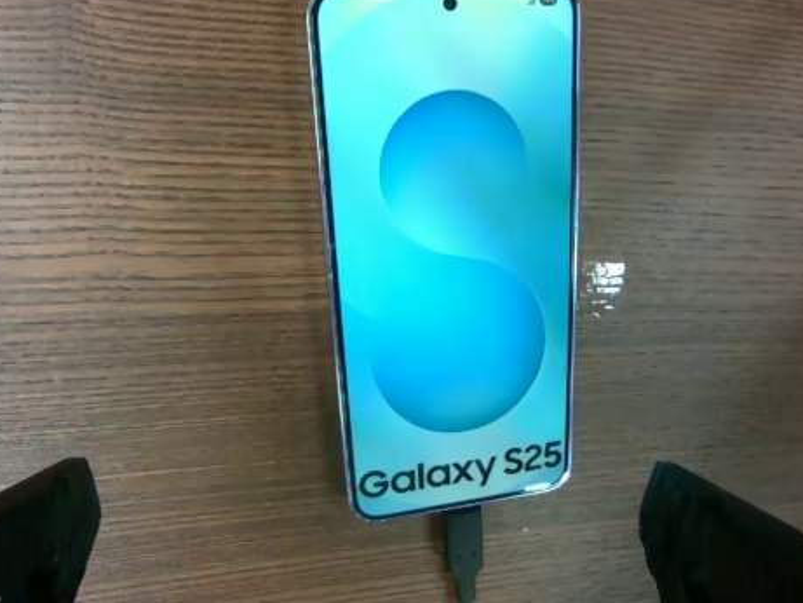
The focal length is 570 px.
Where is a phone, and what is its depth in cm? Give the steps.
Position in the image: (448, 237)
Opposite edges: (328, 251), (575, 247)
Size in the image = √((575 − 328)² + (251 − 247)²) = 247 px
Real size ≈ 7.0 cm
Distance = focal length × real size / size in the image = 570 × 7.0 / 247 = 16.2 cm
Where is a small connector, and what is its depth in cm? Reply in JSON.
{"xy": [464, 548], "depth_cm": 18.2}
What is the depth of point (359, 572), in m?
0.180
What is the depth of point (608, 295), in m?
0.177
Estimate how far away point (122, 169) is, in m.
0.139
